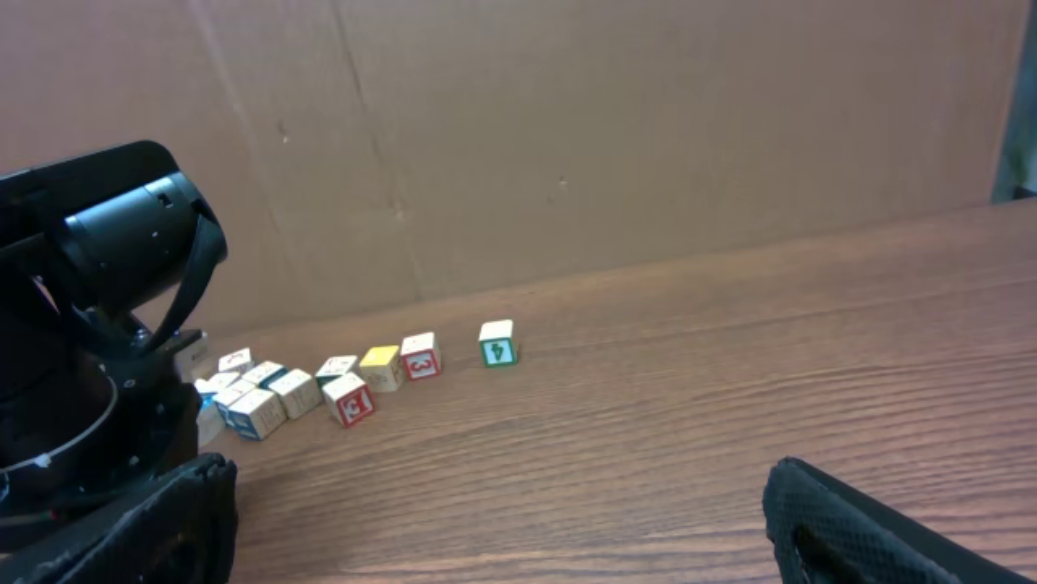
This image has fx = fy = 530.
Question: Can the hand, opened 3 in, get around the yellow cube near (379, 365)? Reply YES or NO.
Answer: YES

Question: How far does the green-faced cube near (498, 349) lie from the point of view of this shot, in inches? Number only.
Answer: 18.8

